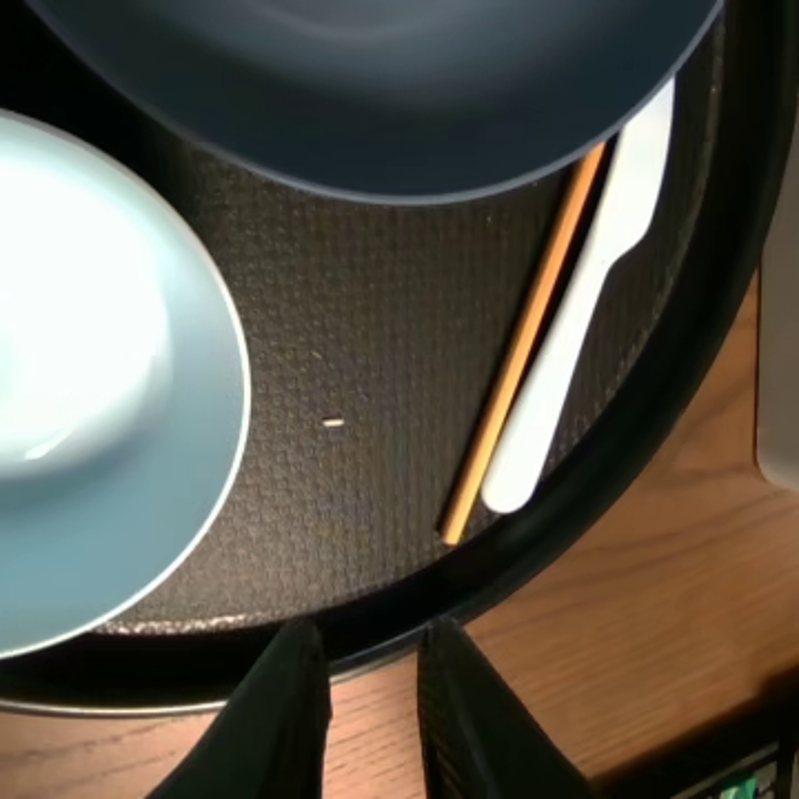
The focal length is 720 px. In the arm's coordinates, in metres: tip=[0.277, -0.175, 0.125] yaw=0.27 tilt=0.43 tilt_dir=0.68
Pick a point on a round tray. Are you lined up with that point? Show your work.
Round tray: at (380, 289)
Where the gripper would land: (228, 447)
Gap right in the image ≈ 0.057 m
Gap up in the image ≈ 0.029 m
Image right, in the arm's axes = (cos(yaw), sin(yaw)) = (cos(0.27), sin(0.27)) = (0.964, 0.267)
Image up, in the arm's axes = (-sin(yaw), cos(yaw)) = (-0.267, 0.964)
Move = gap right * image right + gap up * image up = 0.057 * (0.964, 0.267) + 0.029 * (-0.267, 0.964) = (0.047, 0.043) m
Target = tip + move = (0.277, -0.175) + (0.047, 0.043) = (0.324, -0.132) m
Distance to move = sqrt(0.047^2 + 0.043^2) = 0.064 m
Lined up (within 0.02 m)? 0.064 >= 0.02, so no
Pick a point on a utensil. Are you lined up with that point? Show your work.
Utensil: at (642, 147)
Where the gripper would land: (228, 447)
Gap right in the image ≈ 0.147 m
Gap up in the image ≈ 0.073 m
Image right, in the arm's axes = (cos(yaw), sin(yaw)) = (cos(0.27), sin(0.27)) = (0.964, 0.267)
Image up, in the arm's axes = (-sin(yaw), cos(yaw)) = (-0.267, 0.964)
Move = gap right * image right + gap up * image up = 0.147 * (0.964, 0.267) + 0.073 * (-0.267, 0.964) = (0.122, 0.110) m
Target = tip + move = (0.277, -0.175) + (0.122, 0.110) = (0.399, -0.065) m
Distance to move = sqrt(0.122^2 + 0.110^2) = 0.164 m
Lined up (within 0.02 m)? 0.164 >= 0.02, so no
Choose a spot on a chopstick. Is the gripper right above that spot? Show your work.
Chopstick: at (549, 274)
Where the gripper would land: (228, 447)
Gap right in the image ≈ 0.115 m
Gap up in the image ≈ 0.033 m
Image right, in the arm's axes = (cos(yaw), sin(yaw)) = (cos(0.27), sin(0.27)) = (0.964, 0.267)
Image up, in the arm's axes = (-sin(yaw), cos(yaw)) = (-0.267, 0.964)
Move = gap right * image right + gap up * image up = 0.115 * (0.964, 0.267) + 0.033 * (-0.267, 0.964) = (0.102, 0.063) m
Target = tip + move = (0.277, -0.175) + (0.102, 0.063) = (0.379, -0.112) m
Distance to move = sqrt(0.102^2 + 0.063^2) = 0.120 m
Lined up (within 0.02 m)? 0.120 >= 0.02, so no
